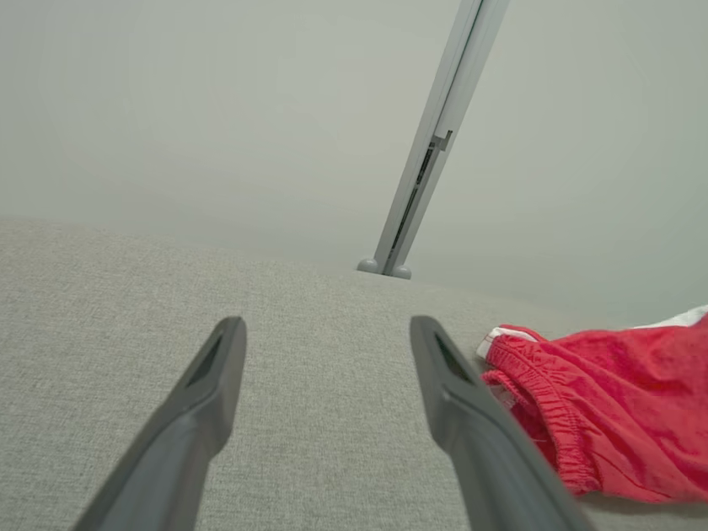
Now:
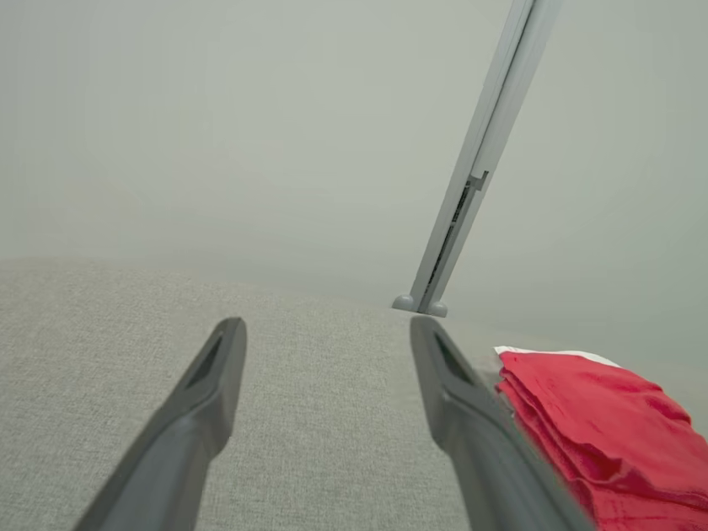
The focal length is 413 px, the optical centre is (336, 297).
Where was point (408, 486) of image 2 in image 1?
[357, 441]
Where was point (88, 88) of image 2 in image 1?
[22, 33]
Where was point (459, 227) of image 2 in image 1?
[423, 189]
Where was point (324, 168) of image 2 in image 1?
[283, 125]
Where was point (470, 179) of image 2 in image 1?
[434, 139]
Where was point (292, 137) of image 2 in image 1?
[248, 91]
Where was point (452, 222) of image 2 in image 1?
[416, 185]
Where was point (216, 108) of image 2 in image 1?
[165, 57]
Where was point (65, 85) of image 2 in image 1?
out of view
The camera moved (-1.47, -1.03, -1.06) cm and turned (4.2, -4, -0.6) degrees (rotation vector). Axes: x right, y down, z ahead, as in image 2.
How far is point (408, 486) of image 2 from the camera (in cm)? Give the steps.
Same point in image 1: (357, 441)
Lens distortion: small
Corrected for the turn = (357, 441) rotated by (-4.2, 4, 0.6) degrees = (385, 477)
Disparity in x = 385 - 408 = -23 px
Pixels from centre = 385 - 336 = 49 px
Depth = (focal length * move right - pixels from centre * move ahead) / disparity = (413 * (-1.47) - 49 * (-1.06)) / (-23) = (-607.11 - (-51.94)) / (-23) = -555.17 / (-23) = 24.1 cm
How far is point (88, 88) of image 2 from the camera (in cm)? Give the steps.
Same point in image 1: (22, 33)
Lens distortion: too large to triangulate
Estimated depth ~ 65.0 cm
